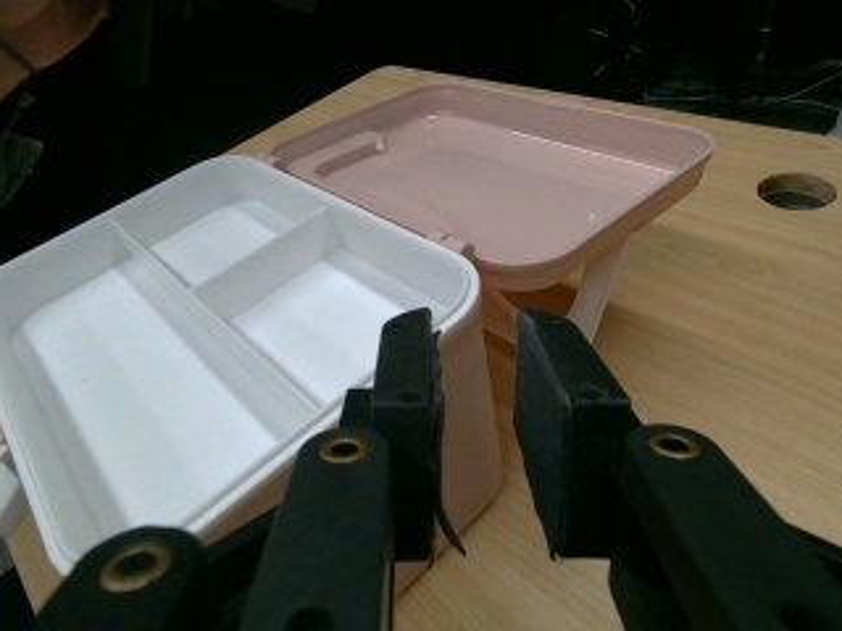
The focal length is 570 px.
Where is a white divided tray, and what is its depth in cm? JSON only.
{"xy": [451, 282], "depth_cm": 22.0}
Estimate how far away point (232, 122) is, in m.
1.403
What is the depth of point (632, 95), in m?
1.912
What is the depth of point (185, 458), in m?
0.204
